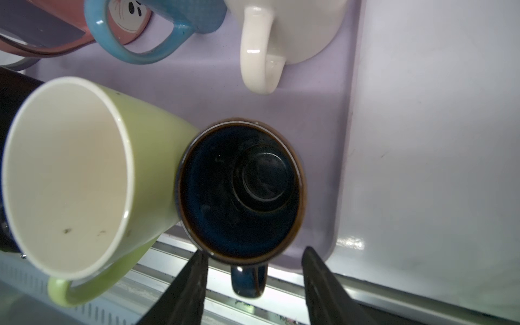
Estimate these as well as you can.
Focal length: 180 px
the small dark navy mug located at column 241, row 188 width, estimated (inches): 2.4
camera range to the small dark navy mug located at column 241, row 188 (inches): 5.7
